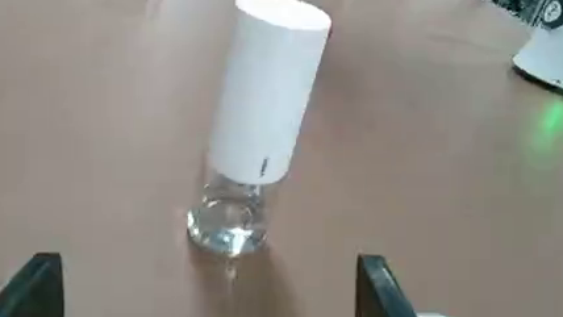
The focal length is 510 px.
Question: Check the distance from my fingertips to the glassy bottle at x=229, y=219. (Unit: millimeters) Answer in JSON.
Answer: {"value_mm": 204}

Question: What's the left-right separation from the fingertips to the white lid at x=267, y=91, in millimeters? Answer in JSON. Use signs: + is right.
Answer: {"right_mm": 22}

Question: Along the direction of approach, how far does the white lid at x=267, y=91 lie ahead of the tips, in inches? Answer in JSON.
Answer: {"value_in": 6.4}

